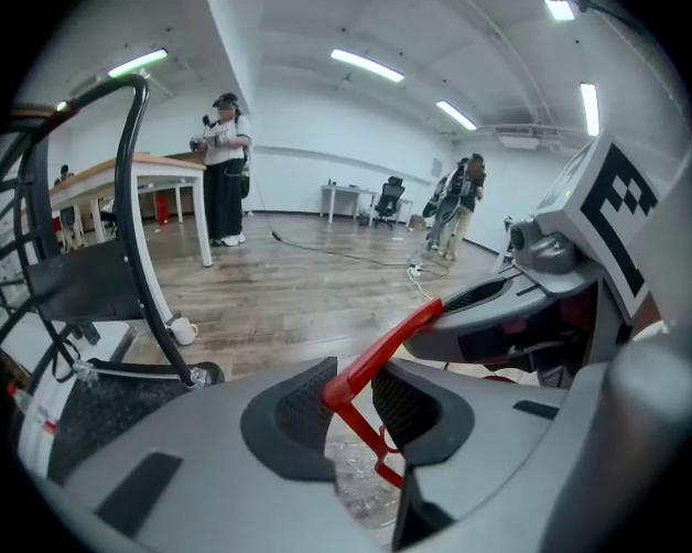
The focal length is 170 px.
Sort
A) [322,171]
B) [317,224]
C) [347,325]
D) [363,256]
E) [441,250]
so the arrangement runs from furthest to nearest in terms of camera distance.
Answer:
1. [322,171]
2. [317,224]
3. [441,250]
4. [363,256]
5. [347,325]

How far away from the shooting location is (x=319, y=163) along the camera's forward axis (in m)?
3.512

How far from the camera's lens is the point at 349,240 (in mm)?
2332

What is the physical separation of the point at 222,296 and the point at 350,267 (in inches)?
40.19

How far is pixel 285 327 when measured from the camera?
760 millimetres

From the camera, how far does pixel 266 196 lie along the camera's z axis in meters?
3.505

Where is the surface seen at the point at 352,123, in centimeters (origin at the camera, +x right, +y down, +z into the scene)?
(12.3, -362.5, 318.1)

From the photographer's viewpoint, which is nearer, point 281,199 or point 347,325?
point 347,325

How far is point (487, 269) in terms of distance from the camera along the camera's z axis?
2.226 metres

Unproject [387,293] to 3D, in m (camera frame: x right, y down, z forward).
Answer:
(0.294, 0.122, 1.174)

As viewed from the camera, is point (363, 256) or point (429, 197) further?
point (429, 197)

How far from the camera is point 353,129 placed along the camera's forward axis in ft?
10.696

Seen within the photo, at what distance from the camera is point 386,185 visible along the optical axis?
10.607ft

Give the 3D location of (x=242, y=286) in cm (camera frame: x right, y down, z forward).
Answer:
(-66.6, 6.8, 99.5)

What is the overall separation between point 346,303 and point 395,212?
3.361 m

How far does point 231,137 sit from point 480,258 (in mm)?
4205

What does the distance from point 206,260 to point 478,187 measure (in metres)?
3.141

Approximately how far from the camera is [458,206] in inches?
77.49

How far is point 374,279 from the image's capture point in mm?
1344

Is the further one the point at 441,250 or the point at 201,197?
the point at 441,250

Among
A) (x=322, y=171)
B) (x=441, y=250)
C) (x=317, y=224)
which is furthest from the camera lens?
(x=322, y=171)

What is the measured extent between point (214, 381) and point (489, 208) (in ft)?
19.228

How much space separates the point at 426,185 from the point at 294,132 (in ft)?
13.376
